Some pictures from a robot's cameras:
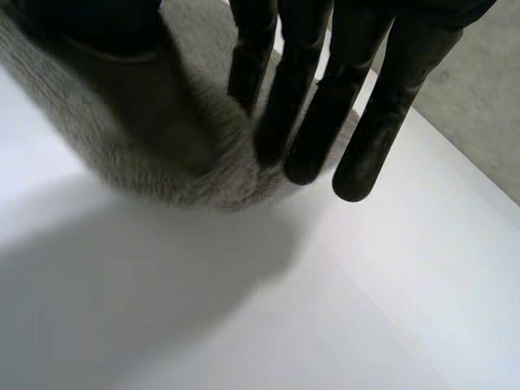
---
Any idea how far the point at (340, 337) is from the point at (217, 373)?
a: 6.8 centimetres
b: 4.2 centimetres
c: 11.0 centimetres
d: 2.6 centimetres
a
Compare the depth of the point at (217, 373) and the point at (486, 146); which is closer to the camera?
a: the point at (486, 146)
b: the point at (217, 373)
b
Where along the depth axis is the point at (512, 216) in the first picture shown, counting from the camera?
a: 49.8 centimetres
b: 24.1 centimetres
a
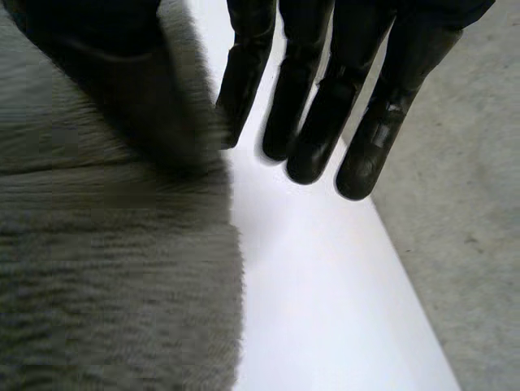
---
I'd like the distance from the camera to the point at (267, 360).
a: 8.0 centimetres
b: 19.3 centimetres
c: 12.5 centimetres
b
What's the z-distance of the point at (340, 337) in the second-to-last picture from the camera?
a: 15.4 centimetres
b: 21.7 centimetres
a
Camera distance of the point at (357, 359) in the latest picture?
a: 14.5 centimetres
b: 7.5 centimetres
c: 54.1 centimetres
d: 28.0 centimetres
d
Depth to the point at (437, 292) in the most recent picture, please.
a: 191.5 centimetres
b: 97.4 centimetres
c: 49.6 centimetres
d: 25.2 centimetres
c
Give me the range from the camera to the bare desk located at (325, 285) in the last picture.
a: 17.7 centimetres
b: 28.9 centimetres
b
